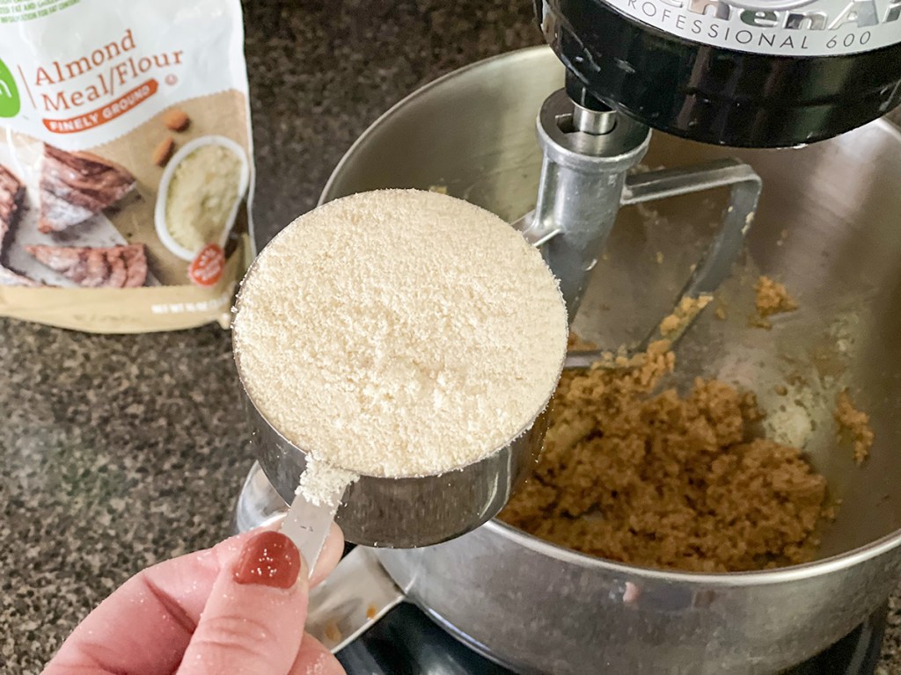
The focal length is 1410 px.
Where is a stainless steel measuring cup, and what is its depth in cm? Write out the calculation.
Pixel: (399, 495)
Opposite edges: (264, 471), (510, 492)
Span in pixels = sqrt((510 - 264)^2 + (492 - 471)^2) = 247 px
Physical span ≈ 6.3 cm
Distance from the camera = focal length * physical span / span in pixels = 1410 * 6.3 / 247 = 36.0 cm
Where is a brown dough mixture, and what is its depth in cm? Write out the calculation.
Pixel: (668, 476)
Opposite edges: (546, 444), (822, 511)
Span in pixels = sqrt((822 - 546)^2 + (511 - 444)^2) = 284 px
Physical span ≈ 10.1 cm
Distance from the camera = focal length * physical span / span in pixels = 1410 * 10.1 / 284 = 50.1 cm
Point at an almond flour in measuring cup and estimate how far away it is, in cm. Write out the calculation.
Pixel: (400, 336)
Opposite edges: (235, 349), (565, 320)
Span in pixels = sqrt((565 - 235)^2 + (349 - 320)^2) = 331 px
Physical span ≈ 8.5 cm
Distance from the camera = focal length * physical span / span in pixels = 1410 * 8.5 / 331 = 36.2 cm
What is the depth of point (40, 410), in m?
0.519
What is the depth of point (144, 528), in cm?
49.4
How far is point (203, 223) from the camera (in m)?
0.515
